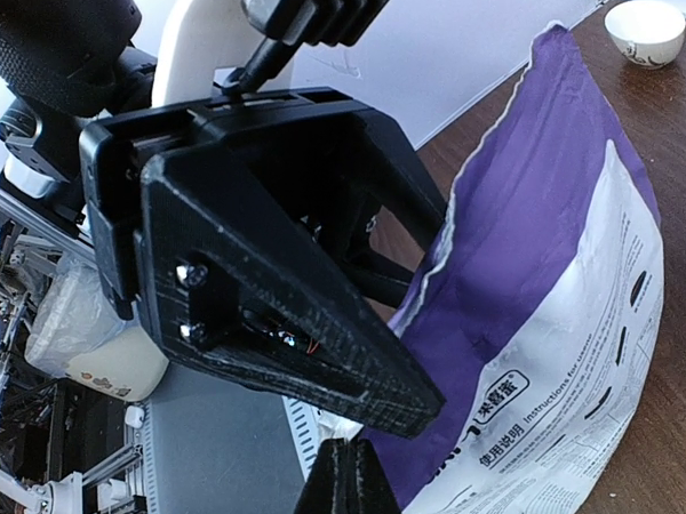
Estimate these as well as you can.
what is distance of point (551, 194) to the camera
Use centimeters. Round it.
10
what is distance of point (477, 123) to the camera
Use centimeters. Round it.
52
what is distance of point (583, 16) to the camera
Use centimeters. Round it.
53
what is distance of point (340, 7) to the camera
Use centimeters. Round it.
8
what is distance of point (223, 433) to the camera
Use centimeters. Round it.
52
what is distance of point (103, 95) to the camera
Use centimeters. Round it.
12
